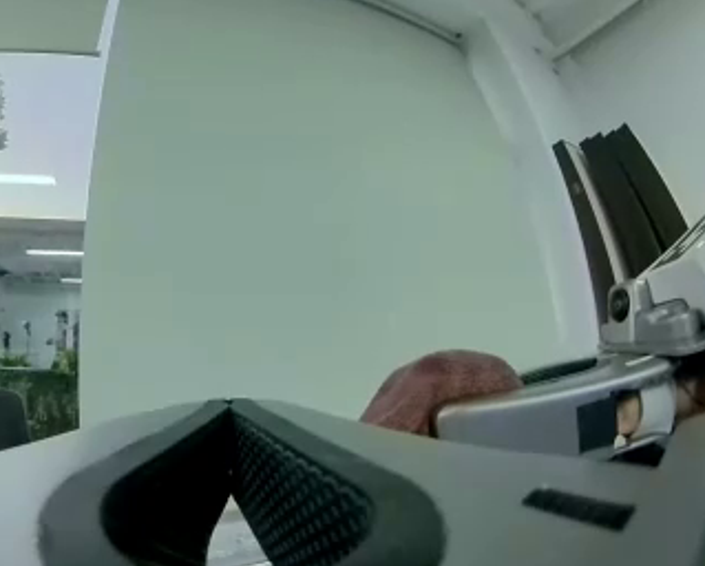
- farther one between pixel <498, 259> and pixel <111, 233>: Pixel <498, 259>.
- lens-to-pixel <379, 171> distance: 108.6 cm.
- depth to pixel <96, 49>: 61.0 cm.
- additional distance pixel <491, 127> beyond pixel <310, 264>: 76.1 cm.
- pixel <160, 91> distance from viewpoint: 69.5 cm.
